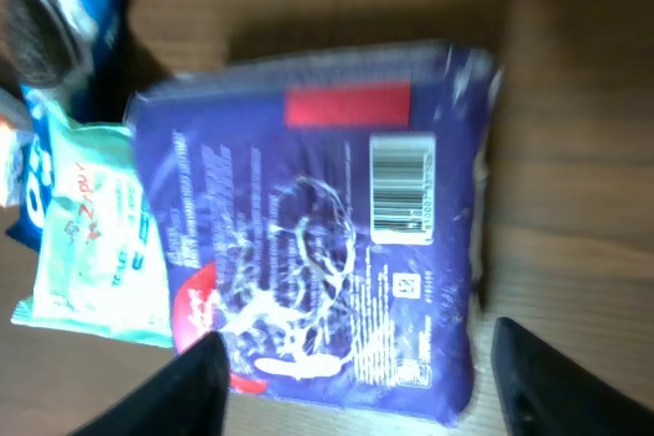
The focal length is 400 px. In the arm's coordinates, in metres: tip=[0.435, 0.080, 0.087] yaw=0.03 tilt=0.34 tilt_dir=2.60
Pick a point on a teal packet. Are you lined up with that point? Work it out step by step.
Teal packet: at (100, 286)
Where the gripper would land: (383, 291)
Gap right in the image: about -0.145 m
Gap up in the image: about -0.027 m
Image right, in the arm's axes = (cos(yaw), sin(yaw)) = (cos(0.03), sin(0.03)) = (1.000, 0.030)
Image up, in the arm's axes = (-sin(yaw), cos(yaw)) = (-0.030, 1.000)
Move = gap right * image right + gap up * image up = -0.145 * (1.000, 0.030) + (-0.027) * (-0.030, 1.000) = (-0.144, -0.031) m
New position = tip + move = (0.435, 0.080) + (-0.144, -0.031) = (0.291, 0.049) m
Distance to move = sqrt((-0.144)^2 + (-0.031)^2) = 0.147 m
Lined up (within 0.02 m)? 0.147 >= 0.02, so no
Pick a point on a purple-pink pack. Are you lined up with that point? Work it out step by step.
Purple-pink pack: at (307, 162)
Where the gripper would land: (383, 291)
Gap right in the image: about -0.024 m
Gap up in the image: about 0.042 m
Image right, in the arm's axes = (cos(yaw), sin(yaw)) = (cos(0.03), sin(0.03)) = (1.000, 0.030)
Image up, in the arm's axes = (-sin(yaw), cos(yaw)) = (-0.030, 1.000)
Move = gap right * image right + gap up * image up = -0.024 * (1.000, 0.030) + 0.042 * (-0.030, 1.000) = (-0.025, 0.041) m
New position = tip + move = (0.435, 0.080) + (-0.025, 0.041) = (0.410, 0.121) m
Distance to move = sqrt((-0.025)^2 + 0.041^2) = 0.048 m
Lined up (within 0.02 m)? 0.048 >= 0.02, so no
